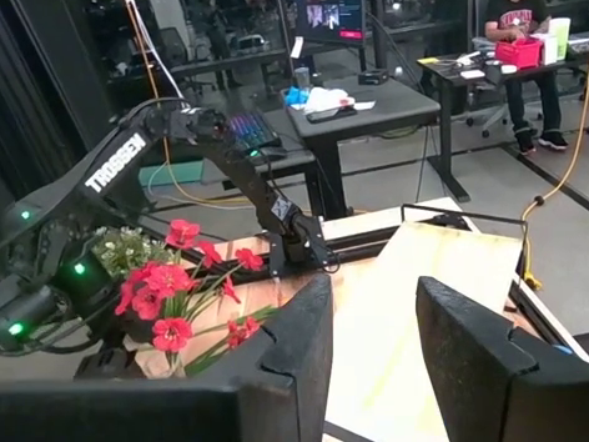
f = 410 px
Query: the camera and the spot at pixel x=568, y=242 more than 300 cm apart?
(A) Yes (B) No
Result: (B)
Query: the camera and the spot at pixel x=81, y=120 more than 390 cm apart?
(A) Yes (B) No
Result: (B)
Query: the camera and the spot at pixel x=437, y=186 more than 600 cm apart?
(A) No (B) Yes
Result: (A)
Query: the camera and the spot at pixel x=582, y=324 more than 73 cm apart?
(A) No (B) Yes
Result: (B)
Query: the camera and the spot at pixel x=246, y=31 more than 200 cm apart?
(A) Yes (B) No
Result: (A)
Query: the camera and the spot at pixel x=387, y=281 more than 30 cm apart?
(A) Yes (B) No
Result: (A)
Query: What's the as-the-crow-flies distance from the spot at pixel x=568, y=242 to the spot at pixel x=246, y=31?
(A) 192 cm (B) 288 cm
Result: (B)
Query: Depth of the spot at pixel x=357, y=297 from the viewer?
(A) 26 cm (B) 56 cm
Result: (B)
